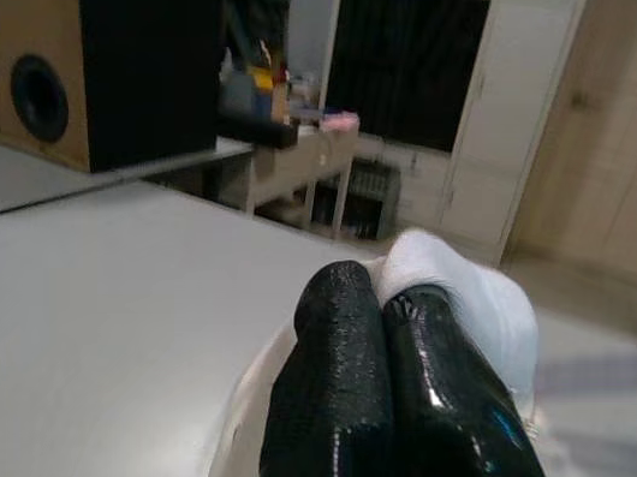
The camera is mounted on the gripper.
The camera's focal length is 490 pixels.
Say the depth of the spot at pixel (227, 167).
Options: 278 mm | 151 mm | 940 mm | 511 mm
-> 940 mm
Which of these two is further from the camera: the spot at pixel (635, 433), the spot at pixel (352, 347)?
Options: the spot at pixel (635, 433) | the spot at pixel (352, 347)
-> the spot at pixel (635, 433)
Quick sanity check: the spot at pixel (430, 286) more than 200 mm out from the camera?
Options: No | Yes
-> No
